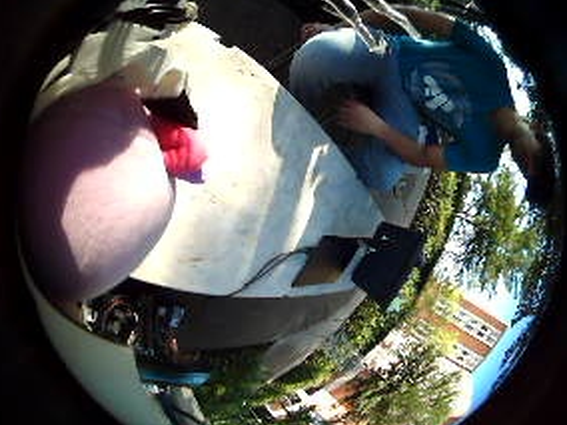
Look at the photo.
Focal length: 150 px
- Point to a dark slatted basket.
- This photo doesn't show any dark slatted basket.
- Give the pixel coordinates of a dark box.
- (390, 260)
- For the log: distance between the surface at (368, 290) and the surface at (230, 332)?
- 1433 mm
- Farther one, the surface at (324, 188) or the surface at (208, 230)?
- the surface at (324, 188)
